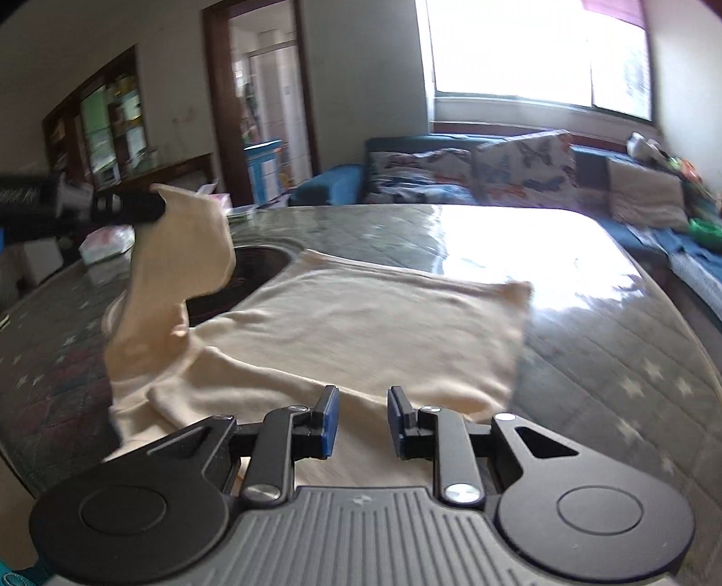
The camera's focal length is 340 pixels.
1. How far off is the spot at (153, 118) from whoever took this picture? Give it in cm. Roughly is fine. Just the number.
229
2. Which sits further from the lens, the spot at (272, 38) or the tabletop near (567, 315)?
spot at (272, 38)
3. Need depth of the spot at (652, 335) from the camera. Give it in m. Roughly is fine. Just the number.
0.24
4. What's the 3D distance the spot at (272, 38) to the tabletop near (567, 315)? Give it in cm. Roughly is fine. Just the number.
468
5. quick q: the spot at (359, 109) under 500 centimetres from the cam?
yes
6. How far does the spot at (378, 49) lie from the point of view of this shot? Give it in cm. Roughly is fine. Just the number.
176
